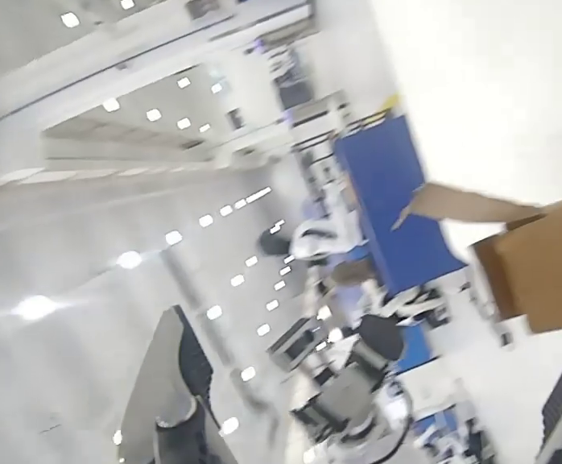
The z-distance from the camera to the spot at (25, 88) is seventeen feet.
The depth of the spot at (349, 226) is eight feet.
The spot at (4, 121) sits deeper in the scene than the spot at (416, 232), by eleven feet.
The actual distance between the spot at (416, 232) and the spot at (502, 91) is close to four feet.
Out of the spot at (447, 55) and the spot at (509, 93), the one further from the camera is the spot at (447, 55).
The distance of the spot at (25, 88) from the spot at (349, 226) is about fifteen feet.
